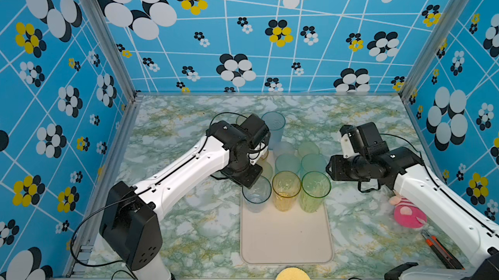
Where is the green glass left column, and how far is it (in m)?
(314, 183), 0.830 m
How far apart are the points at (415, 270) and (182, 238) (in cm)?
61.4
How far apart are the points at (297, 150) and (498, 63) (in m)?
0.62
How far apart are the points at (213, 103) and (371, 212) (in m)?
0.71
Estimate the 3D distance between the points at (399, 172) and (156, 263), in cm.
51.0
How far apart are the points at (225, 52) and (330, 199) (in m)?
0.66
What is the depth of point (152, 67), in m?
1.17
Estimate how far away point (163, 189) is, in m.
0.47
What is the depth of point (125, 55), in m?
1.12
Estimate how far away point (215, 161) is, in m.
0.54
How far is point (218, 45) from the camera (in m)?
1.09
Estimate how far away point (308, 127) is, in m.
1.12
